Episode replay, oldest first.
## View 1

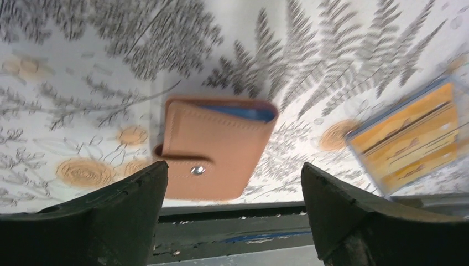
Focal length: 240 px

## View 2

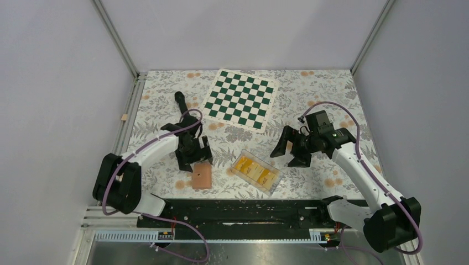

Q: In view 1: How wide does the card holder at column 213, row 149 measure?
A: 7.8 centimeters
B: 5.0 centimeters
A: A
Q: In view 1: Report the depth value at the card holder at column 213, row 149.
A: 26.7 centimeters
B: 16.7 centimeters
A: B
